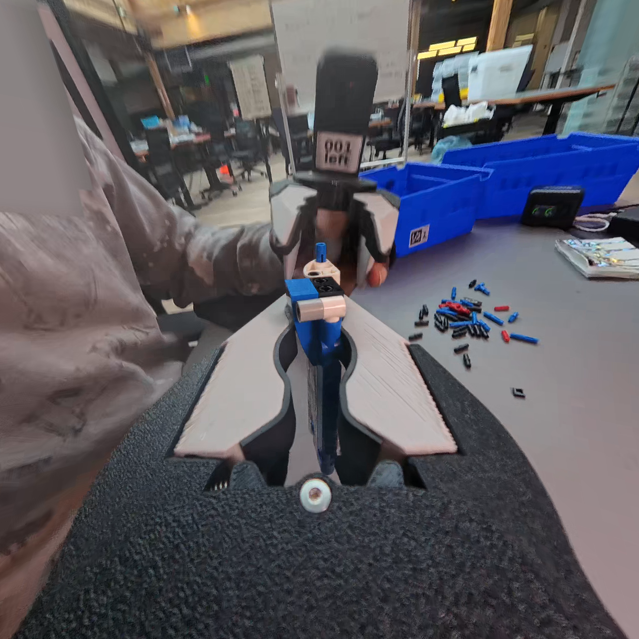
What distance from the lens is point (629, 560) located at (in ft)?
0.495

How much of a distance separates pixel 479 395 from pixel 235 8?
7562 mm

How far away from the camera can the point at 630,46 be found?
3.501 meters

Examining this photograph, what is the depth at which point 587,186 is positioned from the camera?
51.2cm

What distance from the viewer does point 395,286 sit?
0.405 meters

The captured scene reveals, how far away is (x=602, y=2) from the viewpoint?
12.224 ft

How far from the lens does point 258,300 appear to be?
398 millimetres

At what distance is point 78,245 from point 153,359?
11.9 cm

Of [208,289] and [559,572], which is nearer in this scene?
[559,572]

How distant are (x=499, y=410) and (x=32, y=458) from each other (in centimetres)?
32.6

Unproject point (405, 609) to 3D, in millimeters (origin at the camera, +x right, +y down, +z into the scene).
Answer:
(12, 41, 39)

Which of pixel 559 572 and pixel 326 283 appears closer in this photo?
pixel 559 572

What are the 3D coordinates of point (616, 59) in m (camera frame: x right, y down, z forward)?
(3.968, -3.477, 3.671)

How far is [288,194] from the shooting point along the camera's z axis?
7.44 inches

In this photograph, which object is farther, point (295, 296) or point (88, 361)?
point (88, 361)

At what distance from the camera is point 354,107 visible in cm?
21.5

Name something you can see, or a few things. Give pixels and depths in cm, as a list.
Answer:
- booklet (604, 256): 37.3 cm
- blue pin (320, 251): 12.0 cm
- black block (327, 285): 10.6 cm
- blue brick assembly (318, 331): 10.4 cm

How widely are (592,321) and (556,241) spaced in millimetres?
190
